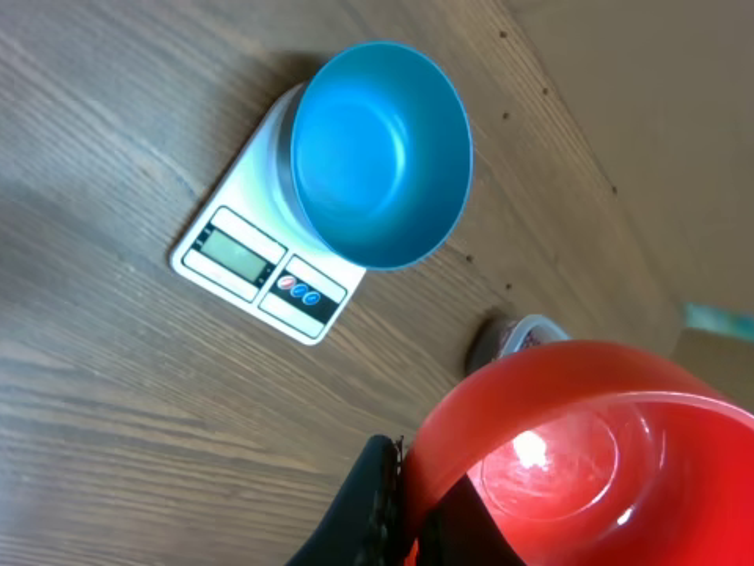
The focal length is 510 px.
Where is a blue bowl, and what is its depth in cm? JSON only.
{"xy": [379, 134], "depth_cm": 44.6}
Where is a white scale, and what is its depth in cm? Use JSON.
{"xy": [250, 253], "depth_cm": 41.3}
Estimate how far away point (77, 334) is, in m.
0.362
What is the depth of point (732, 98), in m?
0.535
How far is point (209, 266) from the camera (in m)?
0.398
